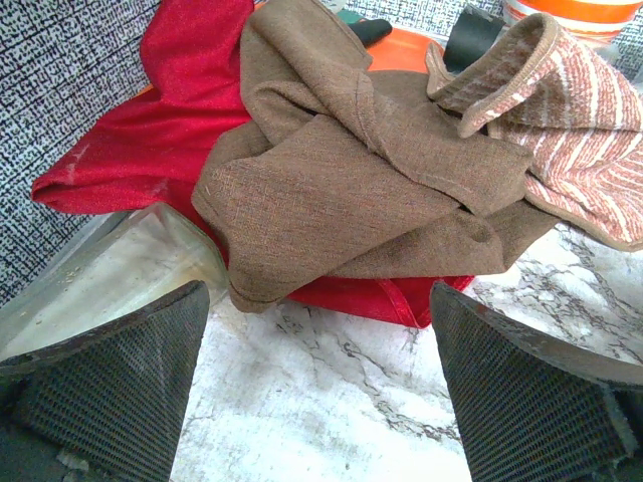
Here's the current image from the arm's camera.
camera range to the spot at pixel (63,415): 6.9 cm.
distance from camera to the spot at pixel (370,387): 21.2 cm.
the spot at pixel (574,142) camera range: 25.8 cm.
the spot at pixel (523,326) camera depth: 9.8 cm.
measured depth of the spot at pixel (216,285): 23.4 cm.
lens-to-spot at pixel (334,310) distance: 22.9 cm.
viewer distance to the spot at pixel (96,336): 9.0 cm.
